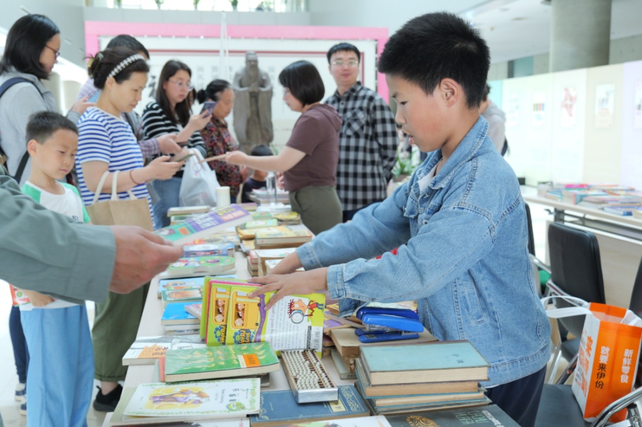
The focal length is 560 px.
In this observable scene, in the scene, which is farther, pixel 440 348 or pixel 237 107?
pixel 237 107

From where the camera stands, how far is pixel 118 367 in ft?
8.24

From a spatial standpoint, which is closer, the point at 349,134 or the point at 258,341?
the point at 258,341

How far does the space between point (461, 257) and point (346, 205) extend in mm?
2767

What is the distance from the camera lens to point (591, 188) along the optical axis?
169 inches

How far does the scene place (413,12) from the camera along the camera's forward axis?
8414mm

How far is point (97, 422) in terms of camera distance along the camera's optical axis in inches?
98.1

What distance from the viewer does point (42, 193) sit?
2.09 meters

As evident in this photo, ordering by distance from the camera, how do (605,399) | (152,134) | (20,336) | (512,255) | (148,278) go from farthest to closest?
(152,134), (20,336), (605,399), (512,255), (148,278)

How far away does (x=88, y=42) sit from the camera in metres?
6.58

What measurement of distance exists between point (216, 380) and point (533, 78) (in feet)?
30.1

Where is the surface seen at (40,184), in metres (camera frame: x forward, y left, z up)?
(2.12, 1.06, 0.11)

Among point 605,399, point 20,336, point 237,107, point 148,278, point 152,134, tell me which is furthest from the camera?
point 237,107

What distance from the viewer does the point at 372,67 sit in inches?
276

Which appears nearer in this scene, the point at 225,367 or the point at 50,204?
the point at 225,367

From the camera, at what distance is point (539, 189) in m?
4.52

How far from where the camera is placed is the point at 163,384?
1.04 meters

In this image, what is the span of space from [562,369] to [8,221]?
10.1 ft

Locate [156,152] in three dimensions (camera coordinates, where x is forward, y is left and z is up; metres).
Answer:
(3.29, 0.97, 0.36)

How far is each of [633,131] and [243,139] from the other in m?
4.28

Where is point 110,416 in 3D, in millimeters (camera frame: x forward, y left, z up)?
(946, 355, -344)

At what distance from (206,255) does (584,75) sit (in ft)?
21.8

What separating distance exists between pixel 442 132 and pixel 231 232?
62.7 inches
